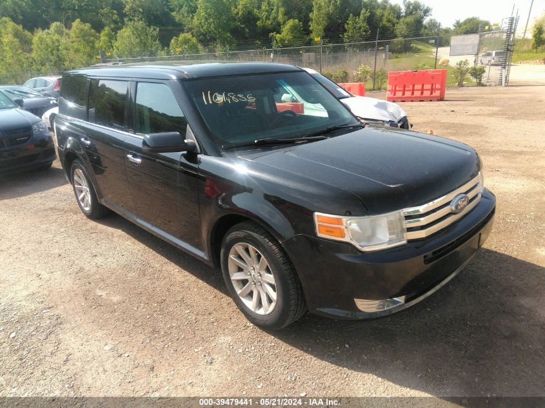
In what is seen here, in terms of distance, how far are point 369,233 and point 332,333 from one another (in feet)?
3.32

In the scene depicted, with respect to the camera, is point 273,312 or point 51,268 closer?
point 273,312

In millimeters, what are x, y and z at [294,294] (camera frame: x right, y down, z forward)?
(143, 595, 2588)

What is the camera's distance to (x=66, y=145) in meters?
5.04

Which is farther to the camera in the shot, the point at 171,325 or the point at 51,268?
the point at 51,268

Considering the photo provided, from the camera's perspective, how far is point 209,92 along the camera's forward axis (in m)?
3.25

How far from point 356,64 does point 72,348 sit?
2380 cm

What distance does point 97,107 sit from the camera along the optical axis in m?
4.36

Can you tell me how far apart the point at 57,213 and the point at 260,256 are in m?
4.14

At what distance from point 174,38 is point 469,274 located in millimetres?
53789

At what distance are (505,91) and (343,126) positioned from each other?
17638 mm

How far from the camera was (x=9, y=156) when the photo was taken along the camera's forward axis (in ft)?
22.6

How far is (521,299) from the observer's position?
3131mm

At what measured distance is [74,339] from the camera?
2998 millimetres

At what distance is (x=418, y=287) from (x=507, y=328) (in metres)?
0.93

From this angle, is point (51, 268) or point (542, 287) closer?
point (542, 287)

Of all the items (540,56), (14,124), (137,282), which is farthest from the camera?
(540,56)

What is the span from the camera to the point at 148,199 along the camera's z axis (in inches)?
146

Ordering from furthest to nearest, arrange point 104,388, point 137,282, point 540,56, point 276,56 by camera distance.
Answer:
point 540,56 > point 276,56 > point 137,282 > point 104,388

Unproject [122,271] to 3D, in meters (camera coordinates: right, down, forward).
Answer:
(-1.50, 0.67, 3.97)

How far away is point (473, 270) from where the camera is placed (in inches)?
140

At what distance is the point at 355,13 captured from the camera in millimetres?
75188

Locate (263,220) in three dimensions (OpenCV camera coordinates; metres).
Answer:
(-0.06, 0.10, 2.56)
